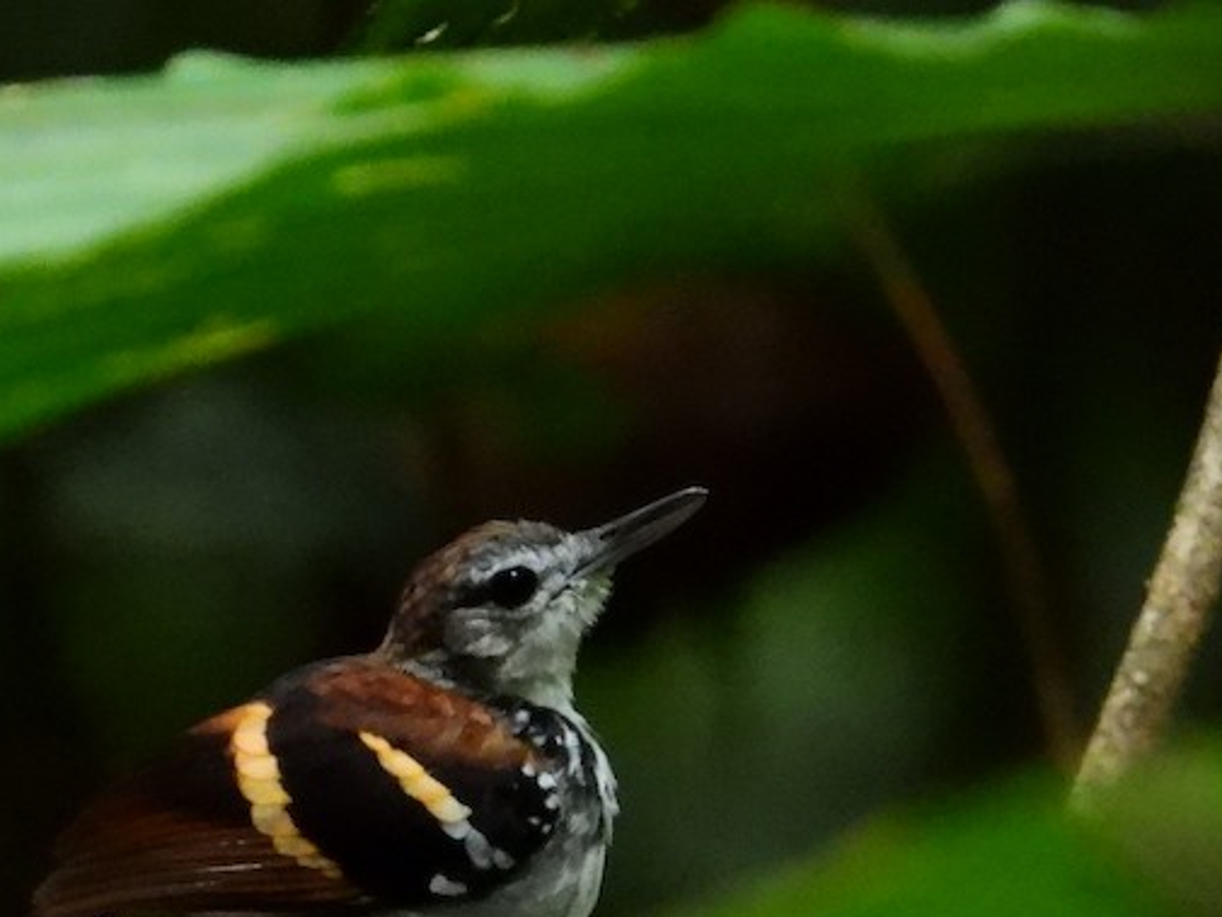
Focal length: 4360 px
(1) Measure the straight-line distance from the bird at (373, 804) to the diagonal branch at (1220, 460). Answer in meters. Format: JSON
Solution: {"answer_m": 0.136}
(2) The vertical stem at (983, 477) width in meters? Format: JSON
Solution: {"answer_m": 0.005}
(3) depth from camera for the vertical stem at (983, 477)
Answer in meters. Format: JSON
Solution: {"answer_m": 0.521}
